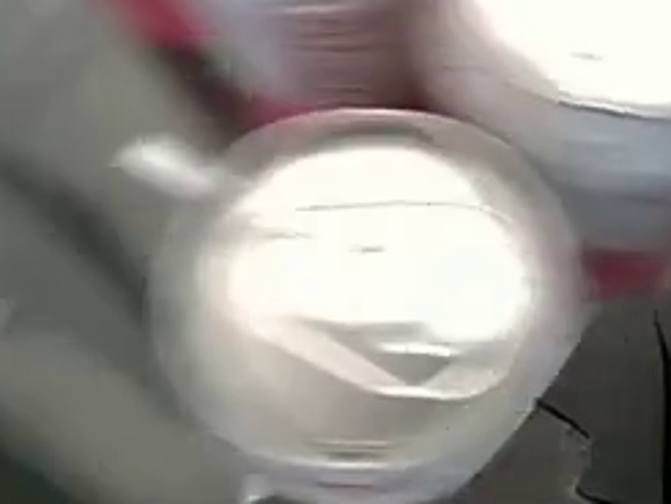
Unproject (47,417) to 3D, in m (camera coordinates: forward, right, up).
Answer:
(0.273, -0.076, -0.045)

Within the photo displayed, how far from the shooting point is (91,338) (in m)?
0.28

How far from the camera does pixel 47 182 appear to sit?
0.954 feet

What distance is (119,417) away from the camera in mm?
270

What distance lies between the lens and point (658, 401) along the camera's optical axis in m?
0.08

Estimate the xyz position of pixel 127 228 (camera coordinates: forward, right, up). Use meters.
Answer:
(0.283, -0.059, 0.008)

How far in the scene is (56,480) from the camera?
269mm

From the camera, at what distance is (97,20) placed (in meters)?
0.30

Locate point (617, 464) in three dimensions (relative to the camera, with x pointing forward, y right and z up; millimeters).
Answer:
(64, 21, -16)

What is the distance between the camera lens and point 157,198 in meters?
0.28

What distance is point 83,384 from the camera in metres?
0.27

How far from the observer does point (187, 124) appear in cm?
28.8
